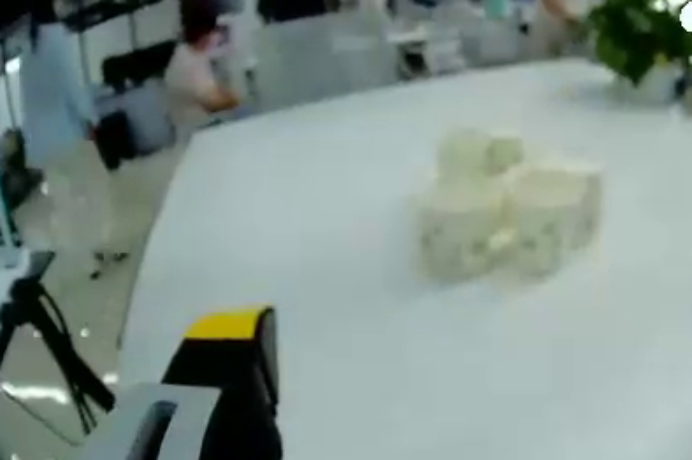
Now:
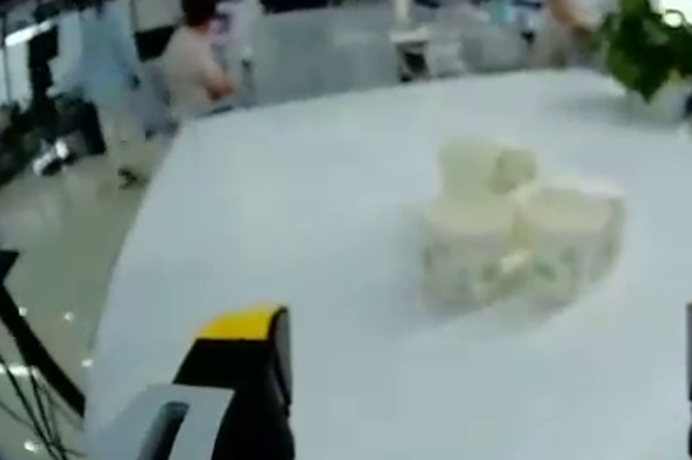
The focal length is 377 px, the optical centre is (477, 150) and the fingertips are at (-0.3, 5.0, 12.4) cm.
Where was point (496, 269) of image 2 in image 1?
[484, 246]
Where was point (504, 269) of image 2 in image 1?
[493, 246]
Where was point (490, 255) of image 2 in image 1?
[479, 234]
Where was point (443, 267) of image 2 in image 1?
[438, 249]
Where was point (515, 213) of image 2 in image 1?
[503, 196]
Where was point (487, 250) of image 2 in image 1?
[475, 228]
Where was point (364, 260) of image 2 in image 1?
[366, 249]
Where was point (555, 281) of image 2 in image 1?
[536, 250]
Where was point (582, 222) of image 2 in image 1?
[562, 197]
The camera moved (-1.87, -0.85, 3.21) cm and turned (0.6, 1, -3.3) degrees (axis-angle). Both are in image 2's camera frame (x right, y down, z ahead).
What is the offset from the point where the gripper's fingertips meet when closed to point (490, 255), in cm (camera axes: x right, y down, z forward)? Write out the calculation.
Match in image 1: (479, 234)
Lens distortion: small
With the camera's turn undone = (479, 234) rotated by (-0.6, -1, 3.3) degrees = (467, 238)
Disparity in x = 467 - 490 = -23 px
Pixels from centre = 467 - 477 = -10 px
Depth = (focal length * move right - pixels from centre * move ahead) / disparity = (377 * (-1.87) - (-10) * 3.21) / (-23) = (-704.99 - (-32.1)) / (-23) = -672.89 / (-23) = 29.3 cm
Right of the camera: about 1.1 cm
Down from the camera: about 8.4 cm
Offset = (right, down, depth) - fingertips = (1.1, 8.4, 29.3) - (-0.3, 5.0, 12.4) = (1.4, 3.4, 16.9) cm
Between the fingers? no
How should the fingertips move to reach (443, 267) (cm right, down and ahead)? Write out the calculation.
Match in image 1: (438, 249)
Lens distortion: too large to triangulate
Estimated depth: about 29.5 cm
Right of the camera: about -2.8 cm
Down from the camera: about 9.5 cm
Offset = (right, down, depth) - fingertips = (-2.8, 9.5, 29.5) - (-0.3, 5.0, 12.4) = (-2.5, 4.5, 17.1) cm
Between the fingers? no
